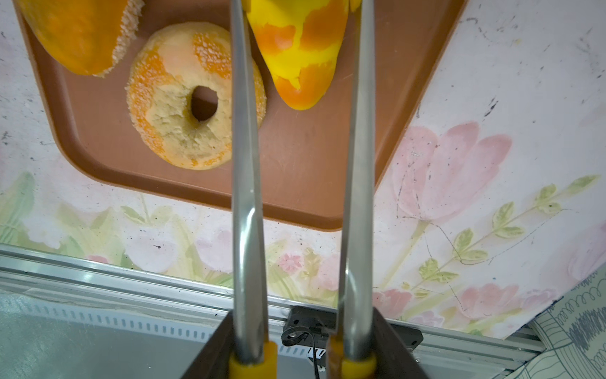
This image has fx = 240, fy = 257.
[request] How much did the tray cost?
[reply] I can't tell what the tray cost from the photo.
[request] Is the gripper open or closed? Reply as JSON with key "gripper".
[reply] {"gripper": "open"}
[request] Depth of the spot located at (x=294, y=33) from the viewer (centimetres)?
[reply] 12.9
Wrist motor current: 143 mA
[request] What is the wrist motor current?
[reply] The wrist motor current is 143 mA.
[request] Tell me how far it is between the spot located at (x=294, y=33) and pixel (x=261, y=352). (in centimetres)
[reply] 13.8
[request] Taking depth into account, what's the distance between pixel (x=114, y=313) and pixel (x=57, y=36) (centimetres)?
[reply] 34.1
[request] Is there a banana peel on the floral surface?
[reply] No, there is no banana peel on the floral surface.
